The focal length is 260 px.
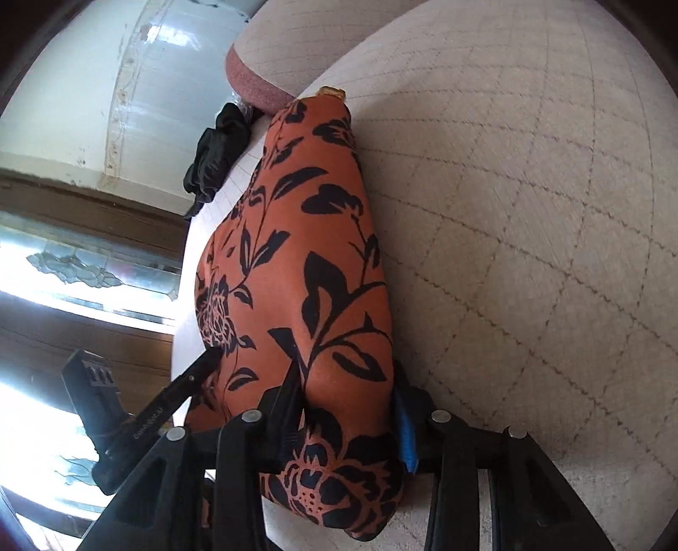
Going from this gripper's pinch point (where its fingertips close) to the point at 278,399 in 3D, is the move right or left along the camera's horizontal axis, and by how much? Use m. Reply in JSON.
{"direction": "left", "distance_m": 0.025}

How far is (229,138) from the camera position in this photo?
45.1 cm

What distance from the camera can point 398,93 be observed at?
0.555 feet

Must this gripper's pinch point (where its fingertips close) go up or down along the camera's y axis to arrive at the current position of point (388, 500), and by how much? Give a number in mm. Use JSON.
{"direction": "down", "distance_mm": 41}

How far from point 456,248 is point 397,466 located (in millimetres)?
99

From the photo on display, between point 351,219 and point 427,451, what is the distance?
100 millimetres

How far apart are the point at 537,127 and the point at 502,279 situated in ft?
0.286

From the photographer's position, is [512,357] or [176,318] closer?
[512,357]

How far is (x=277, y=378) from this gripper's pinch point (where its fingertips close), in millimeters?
37

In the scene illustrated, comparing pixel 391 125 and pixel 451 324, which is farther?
pixel 391 125

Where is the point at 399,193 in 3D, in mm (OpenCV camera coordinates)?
(34, -63, 148)

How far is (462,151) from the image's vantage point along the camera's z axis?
0.118 metres

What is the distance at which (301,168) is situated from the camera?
0.132m

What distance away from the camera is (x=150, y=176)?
37.18 inches

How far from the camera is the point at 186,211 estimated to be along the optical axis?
110.0 centimetres

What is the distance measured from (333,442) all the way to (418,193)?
132mm

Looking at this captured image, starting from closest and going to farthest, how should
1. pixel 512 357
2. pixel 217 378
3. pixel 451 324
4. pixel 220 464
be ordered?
pixel 220 464
pixel 512 357
pixel 451 324
pixel 217 378

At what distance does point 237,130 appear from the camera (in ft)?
1.496

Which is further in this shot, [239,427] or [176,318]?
[176,318]

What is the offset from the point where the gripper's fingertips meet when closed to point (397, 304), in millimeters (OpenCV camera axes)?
(26, -33, 3)

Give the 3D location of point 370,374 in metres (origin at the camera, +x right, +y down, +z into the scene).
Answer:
(0.010, 0.028, 0.092)

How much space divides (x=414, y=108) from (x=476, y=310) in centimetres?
15.5

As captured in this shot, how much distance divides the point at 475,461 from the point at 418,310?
0.258 feet

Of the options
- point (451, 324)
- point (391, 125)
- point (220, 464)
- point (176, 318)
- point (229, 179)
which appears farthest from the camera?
point (176, 318)

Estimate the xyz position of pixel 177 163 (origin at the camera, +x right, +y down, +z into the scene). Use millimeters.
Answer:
(-918, -735, 1080)

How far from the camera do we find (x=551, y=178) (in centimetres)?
8.0

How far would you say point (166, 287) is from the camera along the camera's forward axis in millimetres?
991
